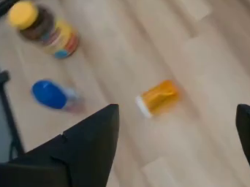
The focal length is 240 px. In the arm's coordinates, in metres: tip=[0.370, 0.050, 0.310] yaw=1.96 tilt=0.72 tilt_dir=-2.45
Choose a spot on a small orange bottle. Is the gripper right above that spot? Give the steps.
Small orange bottle: pixel (159, 98)
Spot straight below the gripper: (211, 141)
Offset right in the image ≈ -0.084 m
Offset up in the image ≈ 0.070 m
Image right, in the arm's axes = (cos(yaw), sin(yaw)) = (cos(1.96), sin(1.96)) = (-0.379, 0.925)
Image up, in the arm's axes = (-sin(yaw), cos(yaw)) = (-0.925, -0.379)
Move = offset right · image right + offset up · image up = -0.084 · (-0.379, 0.925) + 0.070 · (-0.925, -0.379) = (-0.033, -0.104) m
New position = tip + move = (0.370, 0.050) + (-0.033, -0.104) = (0.337, -0.054) m
Distance to move = √((-0.033)² + (-0.104)²) = 0.109 m
Lined up (within 0.02 m)? 0.109 ≥ 0.02, so no
